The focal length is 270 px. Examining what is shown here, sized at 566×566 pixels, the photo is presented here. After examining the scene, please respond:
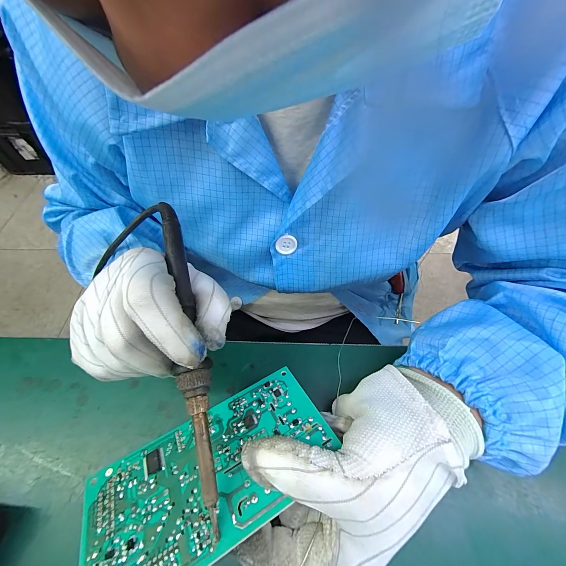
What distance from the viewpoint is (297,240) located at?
24.4 cm

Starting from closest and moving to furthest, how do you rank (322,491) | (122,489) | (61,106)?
1. (322,491)
2. (122,489)
3. (61,106)

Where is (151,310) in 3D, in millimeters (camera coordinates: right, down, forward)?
(-67, 14, 133)

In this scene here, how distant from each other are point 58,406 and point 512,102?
389 millimetres

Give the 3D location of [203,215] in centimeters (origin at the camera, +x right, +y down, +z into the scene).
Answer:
(-7.0, -5.9, 23.1)

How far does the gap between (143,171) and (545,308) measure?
0.297 meters

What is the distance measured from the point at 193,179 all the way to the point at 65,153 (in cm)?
15.0

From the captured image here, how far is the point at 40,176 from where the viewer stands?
1602 millimetres

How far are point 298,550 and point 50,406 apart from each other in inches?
9.11

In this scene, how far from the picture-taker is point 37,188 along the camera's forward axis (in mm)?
1623

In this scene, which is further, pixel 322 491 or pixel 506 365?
pixel 506 365

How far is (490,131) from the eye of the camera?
6.15 inches

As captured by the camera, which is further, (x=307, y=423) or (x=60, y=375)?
(x=60, y=375)

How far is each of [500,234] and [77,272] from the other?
0.370 meters

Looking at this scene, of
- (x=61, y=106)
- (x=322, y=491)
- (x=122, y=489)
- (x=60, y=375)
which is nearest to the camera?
(x=322, y=491)

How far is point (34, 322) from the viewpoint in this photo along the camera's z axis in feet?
3.542

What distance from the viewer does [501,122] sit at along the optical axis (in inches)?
5.90

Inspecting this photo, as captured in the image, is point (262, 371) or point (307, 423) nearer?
point (307, 423)

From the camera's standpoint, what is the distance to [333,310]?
1.319ft

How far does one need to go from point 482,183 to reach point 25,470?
1.299 feet

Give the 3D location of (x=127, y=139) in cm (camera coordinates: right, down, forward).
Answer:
(-10.8, -10.0, 18.2)

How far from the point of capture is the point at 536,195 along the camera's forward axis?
0.170 meters

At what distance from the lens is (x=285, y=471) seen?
137 mm
